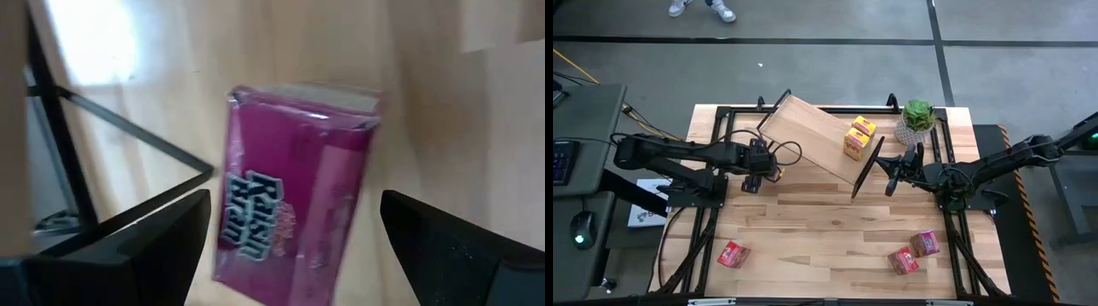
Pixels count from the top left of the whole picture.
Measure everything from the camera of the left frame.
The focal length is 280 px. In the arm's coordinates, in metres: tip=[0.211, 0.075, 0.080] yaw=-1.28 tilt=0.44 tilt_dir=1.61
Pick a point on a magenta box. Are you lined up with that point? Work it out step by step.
Magenta box: pixel (291, 191)
Where the gripper would land: (299, 202)
Error right in the image ~ 0.007 m, after correcting for the viewing angle (in raw pixels, the point is left of the landing spot)
Error up in the image ~ 0.017 m
Image right, in the arm's axes = (cos(yaw), sin(yaw)) = (cos(-1.28), sin(-1.28)) = (0.287, -0.958)
Image up, in the arm's axes = (-sin(yaw), cos(yaw)) = (0.958, 0.287)
Move = error right * image right + error up * image up = 0.007 * (0.287, -0.958) + 0.017 * (0.958, 0.287) = (0.018, -0.002) m
Goal = tip + move = (0.211, 0.075) + (0.018, -0.002) = (0.229, 0.073) m
Distance to move = sqrt(0.018**2 + (-0.002)**2) = 0.018 m
Lined up (within 0.02 m)? 0.018 < 0.02, so yes
